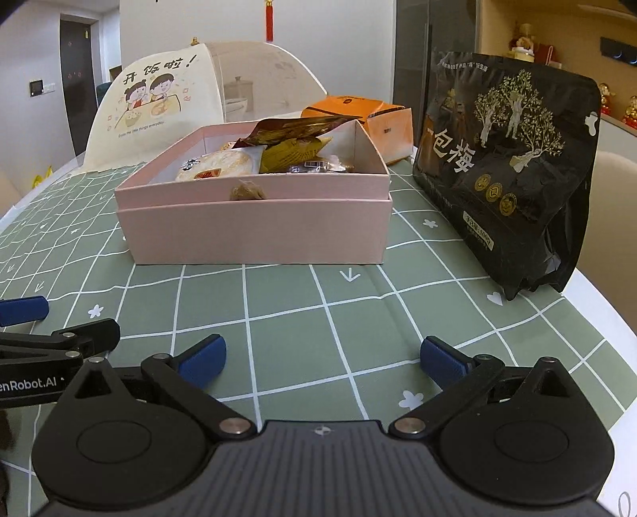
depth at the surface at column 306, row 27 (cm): 138.8
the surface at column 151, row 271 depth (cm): 20.3
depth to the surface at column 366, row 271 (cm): 20.3
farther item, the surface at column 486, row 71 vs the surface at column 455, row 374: surface at column 486, row 71
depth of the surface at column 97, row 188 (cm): 36.6
